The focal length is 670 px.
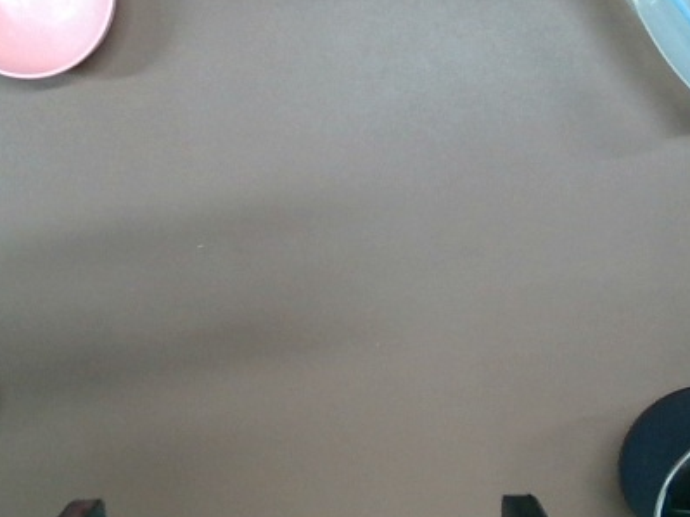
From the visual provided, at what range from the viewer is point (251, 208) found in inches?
22.51

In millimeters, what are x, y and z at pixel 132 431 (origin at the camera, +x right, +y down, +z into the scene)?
(-196, 159, 615)

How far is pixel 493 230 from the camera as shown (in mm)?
578

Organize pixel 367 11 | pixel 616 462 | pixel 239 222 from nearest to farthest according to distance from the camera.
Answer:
pixel 367 11, pixel 239 222, pixel 616 462

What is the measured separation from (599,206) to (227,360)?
35.3 cm

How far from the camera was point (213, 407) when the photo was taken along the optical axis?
2.004ft

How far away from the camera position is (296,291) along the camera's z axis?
0.588 meters

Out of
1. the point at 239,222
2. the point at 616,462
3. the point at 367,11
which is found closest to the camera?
the point at 367,11

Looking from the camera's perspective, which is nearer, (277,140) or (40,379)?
(277,140)

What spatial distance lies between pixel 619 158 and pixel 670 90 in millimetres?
68

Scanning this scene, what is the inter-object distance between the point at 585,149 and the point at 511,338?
0.176 metres

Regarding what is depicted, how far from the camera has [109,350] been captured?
598 millimetres

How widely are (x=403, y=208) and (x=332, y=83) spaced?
11.9cm

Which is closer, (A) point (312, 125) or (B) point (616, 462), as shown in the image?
(A) point (312, 125)

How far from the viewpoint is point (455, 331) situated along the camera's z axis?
59.8 centimetres

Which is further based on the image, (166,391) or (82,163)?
(166,391)

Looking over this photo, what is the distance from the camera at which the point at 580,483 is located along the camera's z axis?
2.074 ft

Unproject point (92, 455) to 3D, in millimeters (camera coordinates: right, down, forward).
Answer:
(-234, 183, 620)

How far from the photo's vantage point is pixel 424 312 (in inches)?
23.35

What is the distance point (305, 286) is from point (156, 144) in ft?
0.568

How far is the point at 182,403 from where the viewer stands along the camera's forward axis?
0.610 meters

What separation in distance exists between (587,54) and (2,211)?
0.508m

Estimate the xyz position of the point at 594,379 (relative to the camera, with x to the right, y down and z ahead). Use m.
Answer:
(0.228, 0.111, 0.609)
